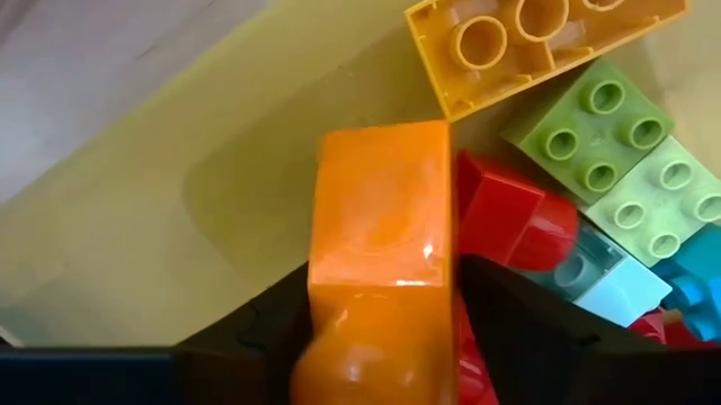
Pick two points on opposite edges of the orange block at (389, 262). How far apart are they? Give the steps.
Physical size ≈ 3.0 cm
Edges: (309, 262), (453, 262)
Size in pixels = 453 - 309 = 144 px
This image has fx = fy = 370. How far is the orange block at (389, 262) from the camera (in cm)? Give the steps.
Depth = focal length · physical size / size in pixels = 370 · 3.0 / 144 = 7.7 cm
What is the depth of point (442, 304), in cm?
7.2
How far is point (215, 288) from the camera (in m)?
0.152
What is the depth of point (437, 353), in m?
0.071
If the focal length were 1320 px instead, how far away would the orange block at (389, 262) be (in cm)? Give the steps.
Depth = focal length · physical size / size in pixels = 1320 · 3.0 / 144 = 27.5 cm
